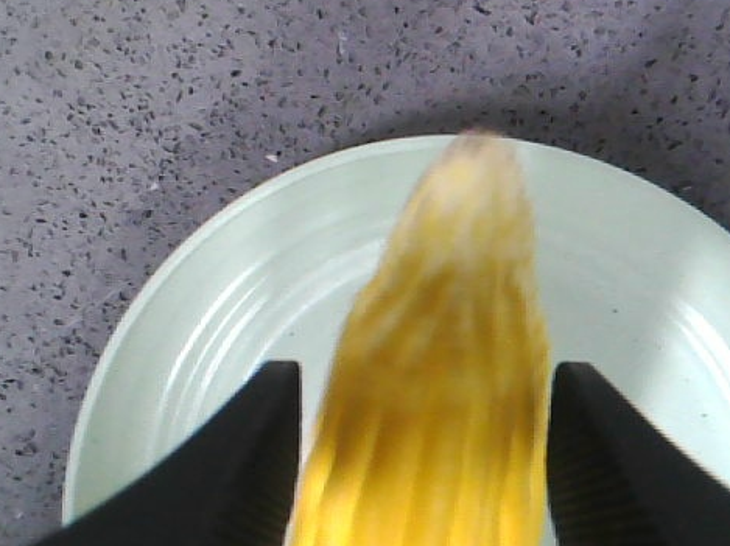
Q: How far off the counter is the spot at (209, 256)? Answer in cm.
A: 2.6 cm
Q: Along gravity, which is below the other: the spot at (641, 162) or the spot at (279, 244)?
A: The spot at (641, 162)
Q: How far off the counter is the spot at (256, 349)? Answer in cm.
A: 1.6 cm
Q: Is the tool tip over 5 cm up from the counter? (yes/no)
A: Yes
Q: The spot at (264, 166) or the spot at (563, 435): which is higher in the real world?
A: The spot at (563, 435)
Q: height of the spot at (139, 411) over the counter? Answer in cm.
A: 2.5 cm
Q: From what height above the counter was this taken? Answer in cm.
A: 20.2 cm
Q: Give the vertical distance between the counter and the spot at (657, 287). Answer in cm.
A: 2.0 cm
